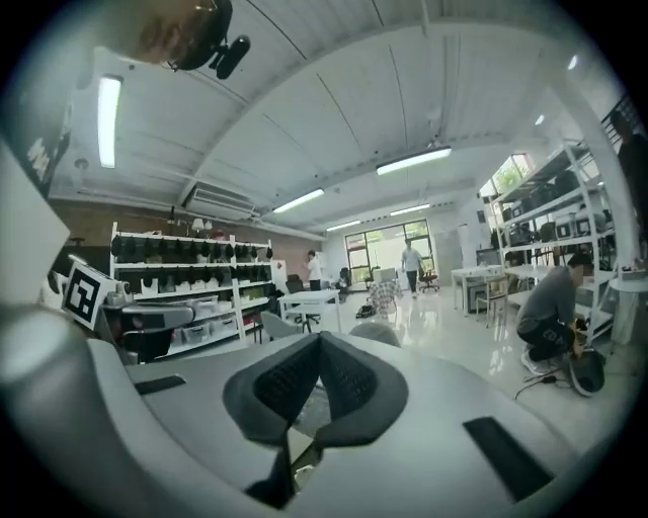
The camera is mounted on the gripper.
Prompt: If I'm looking through this camera, how far away is the spot at 235,209? I need it in metres.
Response: 2.83

Prompt: how far away is the spot at 293,188 from the camera in this shot
I need it in metres.
Response: 3.10

Prompt: Find the distance between the spot at 238,262 and the camera. I need it in metres.
Response: 2.86

Prompt: Is the spot at 316,136 farther from the camera than the spot at 192,188, or is it the other way around?
Response: spot at 192,188

Prompt: Checking: how far is the spot at 337,201 from my camera right now? I need it in metres.
Response: 4.00

Prompt: how far is it the spot at 192,188 to the spot at 337,201
I need it in metres.
Response: 3.33

Prompt: how far between the spot at 293,188 and the spot at 235,209
I need it in metres.
Response: 1.30

